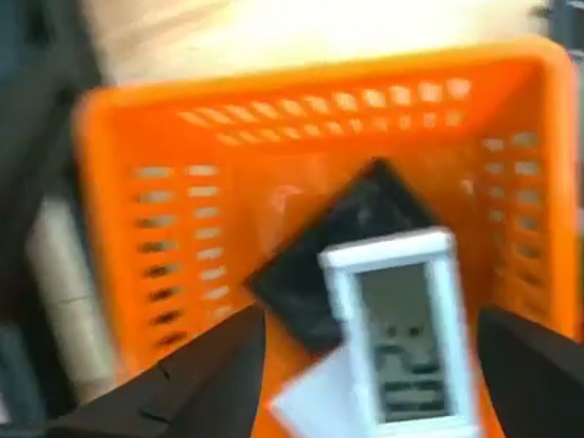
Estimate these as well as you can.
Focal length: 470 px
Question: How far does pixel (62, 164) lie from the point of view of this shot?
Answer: Estimated at 15.1 centimetres.

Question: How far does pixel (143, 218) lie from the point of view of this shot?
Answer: Estimated at 14.1 centimetres.

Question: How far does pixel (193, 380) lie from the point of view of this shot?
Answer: Estimated at 6.9 centimetres.

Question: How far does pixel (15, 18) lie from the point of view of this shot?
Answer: Estimated at 15.2 centimetres.

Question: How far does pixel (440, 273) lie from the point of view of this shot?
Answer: Estimated at 11.8 centimetres.

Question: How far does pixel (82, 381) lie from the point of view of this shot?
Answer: Estimated at 20.7 centimetres.

